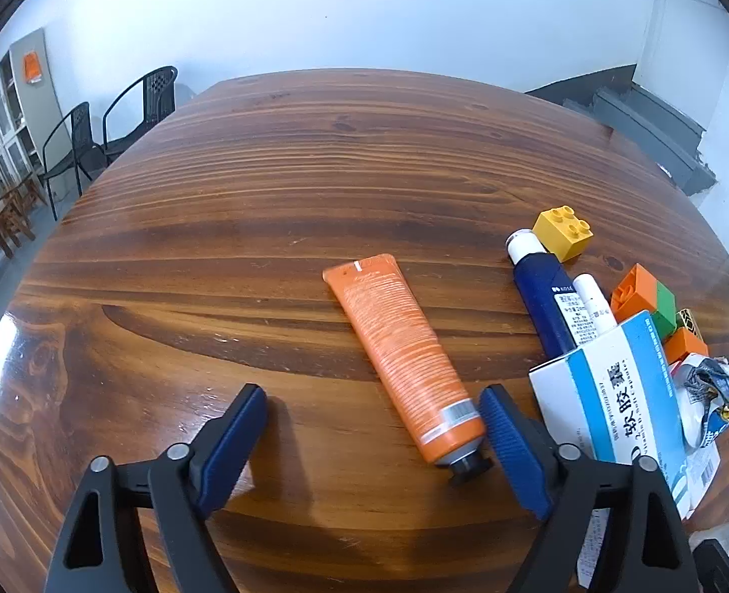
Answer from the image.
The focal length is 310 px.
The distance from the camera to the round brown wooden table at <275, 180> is 22.4 centimetres.
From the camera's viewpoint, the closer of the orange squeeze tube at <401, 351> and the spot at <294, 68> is the orange squeeze tube at <401, 351>.
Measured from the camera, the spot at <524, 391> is 12.5 centimetres away.
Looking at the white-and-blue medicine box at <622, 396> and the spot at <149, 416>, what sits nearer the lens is the white-and-blue medicine box at <622, 396>.
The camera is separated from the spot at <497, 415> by 9.2 centimetres.
